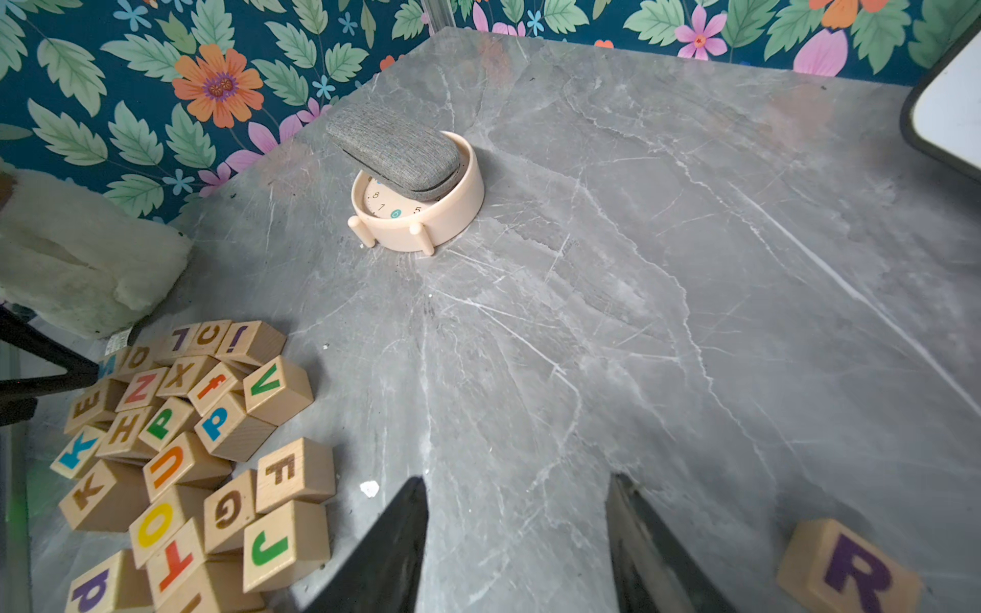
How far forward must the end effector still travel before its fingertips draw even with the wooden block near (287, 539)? For the fingertips to be even with the wooden block near (287, 539), the arm must advance 4.6cm.
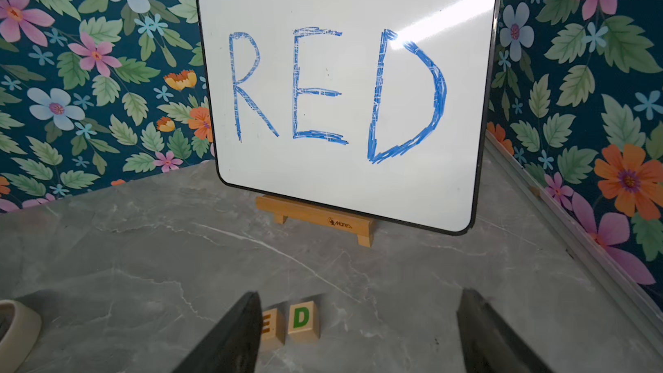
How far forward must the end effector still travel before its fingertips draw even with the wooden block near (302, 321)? For the fingertips to be even with the wooden block near (302, 321), the arm must advance 13.8cm.
